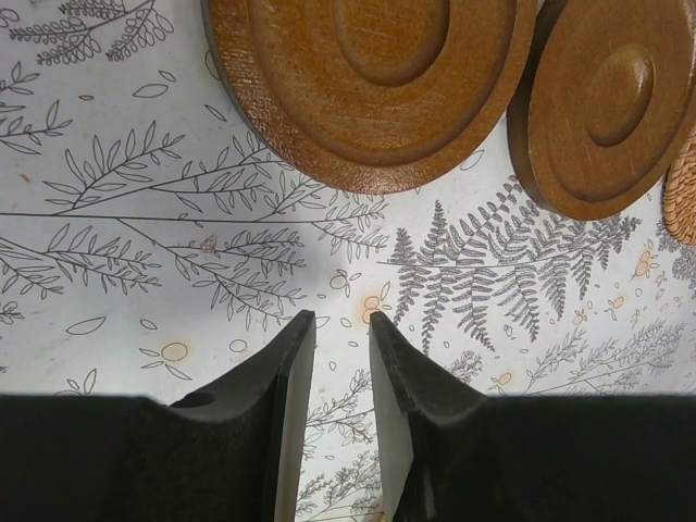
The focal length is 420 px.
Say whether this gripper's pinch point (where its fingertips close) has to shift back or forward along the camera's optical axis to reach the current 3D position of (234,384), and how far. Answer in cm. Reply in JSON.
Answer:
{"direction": "back", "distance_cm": 6.6}

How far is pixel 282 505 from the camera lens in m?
0.078

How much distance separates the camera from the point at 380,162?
141mm

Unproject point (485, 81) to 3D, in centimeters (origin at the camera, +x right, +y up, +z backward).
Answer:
(4.7, 6.4, -14.6)

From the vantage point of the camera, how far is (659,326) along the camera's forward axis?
287mm

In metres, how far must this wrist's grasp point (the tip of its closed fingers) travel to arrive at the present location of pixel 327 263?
0.024

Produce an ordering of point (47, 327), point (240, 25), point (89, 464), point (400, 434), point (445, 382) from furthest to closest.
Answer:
point (47, 327) → point (240, 25) → point (445, 382) → point (400, 434) → point (89, 464)

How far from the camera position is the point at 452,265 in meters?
0.188

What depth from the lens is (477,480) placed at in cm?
3.9

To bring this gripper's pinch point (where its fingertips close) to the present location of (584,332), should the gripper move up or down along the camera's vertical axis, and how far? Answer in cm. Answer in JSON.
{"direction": "down", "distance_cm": 2.1}

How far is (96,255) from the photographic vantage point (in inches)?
5.00

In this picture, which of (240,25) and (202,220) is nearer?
(240,25)

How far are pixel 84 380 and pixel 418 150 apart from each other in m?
0.137

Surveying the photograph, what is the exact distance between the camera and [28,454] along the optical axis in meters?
0.031

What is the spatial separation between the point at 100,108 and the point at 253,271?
0.067 m

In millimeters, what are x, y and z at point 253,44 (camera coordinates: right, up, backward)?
(-26, 60, -112)

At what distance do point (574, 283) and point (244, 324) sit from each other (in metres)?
0.178

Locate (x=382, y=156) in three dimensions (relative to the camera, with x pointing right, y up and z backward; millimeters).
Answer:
(10, 37, -140)

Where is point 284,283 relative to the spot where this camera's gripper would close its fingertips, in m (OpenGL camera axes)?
(-0.021, 0.012, -0.007)

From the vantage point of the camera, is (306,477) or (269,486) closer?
(269,486)

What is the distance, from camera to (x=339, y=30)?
0.406 feet

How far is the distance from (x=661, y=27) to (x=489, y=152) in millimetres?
89

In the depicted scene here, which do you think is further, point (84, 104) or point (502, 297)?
point (502, 297)

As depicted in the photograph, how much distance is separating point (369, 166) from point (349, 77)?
2.8cm

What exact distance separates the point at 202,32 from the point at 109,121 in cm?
3.6

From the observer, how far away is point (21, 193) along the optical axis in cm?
11.3

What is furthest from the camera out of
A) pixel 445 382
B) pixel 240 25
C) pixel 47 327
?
pixel 47 327
